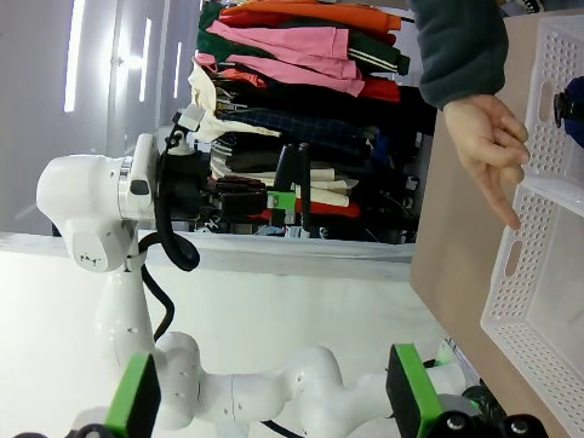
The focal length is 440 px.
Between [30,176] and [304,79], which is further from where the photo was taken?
[30,176]

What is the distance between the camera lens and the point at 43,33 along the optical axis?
214.5cm

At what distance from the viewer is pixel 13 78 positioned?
1924mm

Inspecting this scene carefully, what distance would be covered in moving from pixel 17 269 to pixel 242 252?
105.6 cm

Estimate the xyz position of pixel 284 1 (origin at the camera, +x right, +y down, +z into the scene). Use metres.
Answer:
(-0.024, -0.908, 1.683)

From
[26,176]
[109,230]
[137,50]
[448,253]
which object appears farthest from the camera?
[137,50]

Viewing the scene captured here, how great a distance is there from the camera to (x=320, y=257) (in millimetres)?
2148

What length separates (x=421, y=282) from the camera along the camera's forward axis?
3.126 feet

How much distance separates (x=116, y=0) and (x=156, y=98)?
178.3 centimetres

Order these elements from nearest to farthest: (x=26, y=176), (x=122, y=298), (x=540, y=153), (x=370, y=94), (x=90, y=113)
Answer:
(x=540, y=153), (x=122, y=298), (x=370, y=94), (x=26, y=176), (x=90, y=113)

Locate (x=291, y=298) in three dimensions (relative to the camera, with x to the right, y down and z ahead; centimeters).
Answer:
(-0.1, 36.2, 198.6)

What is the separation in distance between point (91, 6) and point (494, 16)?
126.97 inches

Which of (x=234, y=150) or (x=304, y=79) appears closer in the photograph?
(x=304, y=79)

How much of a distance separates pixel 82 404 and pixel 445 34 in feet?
7.046

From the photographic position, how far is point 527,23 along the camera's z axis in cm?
57.7

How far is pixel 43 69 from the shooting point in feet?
7.330

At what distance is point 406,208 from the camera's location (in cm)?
312.5

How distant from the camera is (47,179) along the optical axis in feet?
1.700

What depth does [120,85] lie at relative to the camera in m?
3.719

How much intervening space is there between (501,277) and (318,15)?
1.471 m

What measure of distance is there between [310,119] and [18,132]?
5.280 feet

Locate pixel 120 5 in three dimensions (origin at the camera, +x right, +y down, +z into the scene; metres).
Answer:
(-1.491, -1.912, 3.371)

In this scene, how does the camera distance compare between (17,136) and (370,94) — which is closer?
(370,94)
